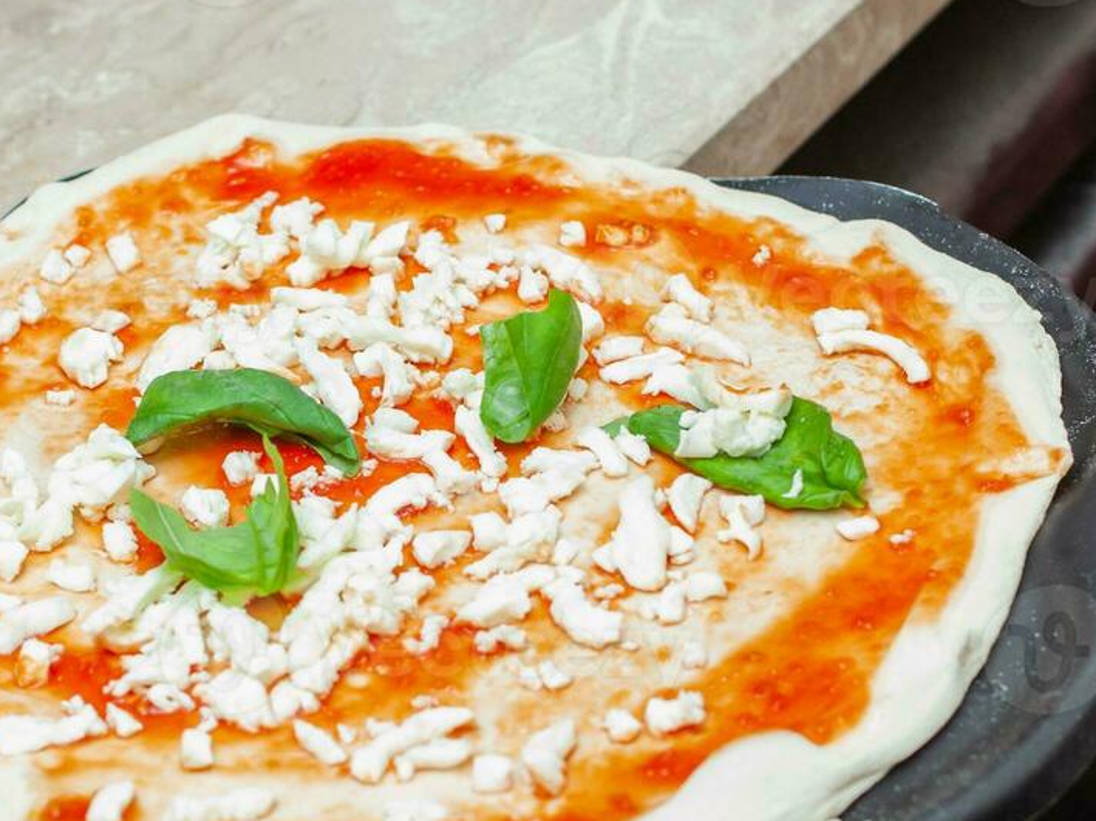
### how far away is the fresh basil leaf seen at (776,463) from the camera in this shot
Roughly 765 mm.

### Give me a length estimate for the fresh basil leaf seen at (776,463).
I'd say 61 mm.

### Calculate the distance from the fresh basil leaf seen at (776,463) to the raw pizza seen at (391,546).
They're about 91 mm apart.

